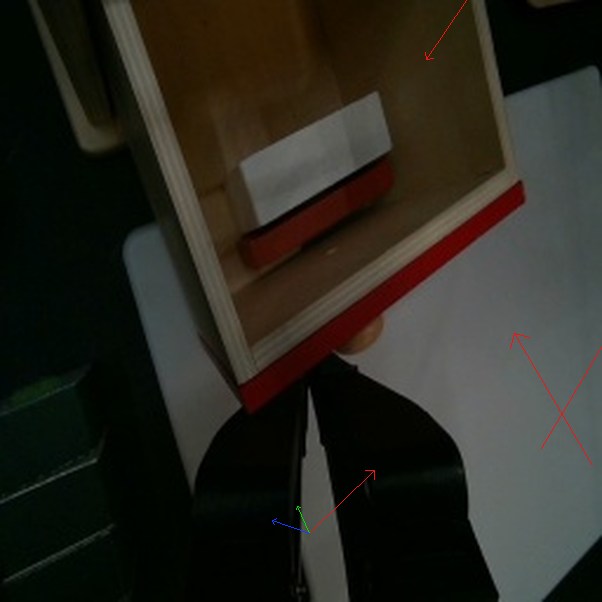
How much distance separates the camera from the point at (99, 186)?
6.4 in
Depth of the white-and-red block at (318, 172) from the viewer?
6.3 in
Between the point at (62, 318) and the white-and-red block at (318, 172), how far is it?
4.7 in
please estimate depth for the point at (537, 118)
10.4 in
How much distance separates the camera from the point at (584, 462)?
11.6 in
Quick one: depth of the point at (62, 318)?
6.2 in
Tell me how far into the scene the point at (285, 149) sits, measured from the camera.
6.0 in
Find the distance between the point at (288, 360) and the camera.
4.2 in
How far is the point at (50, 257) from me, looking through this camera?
6.1 in
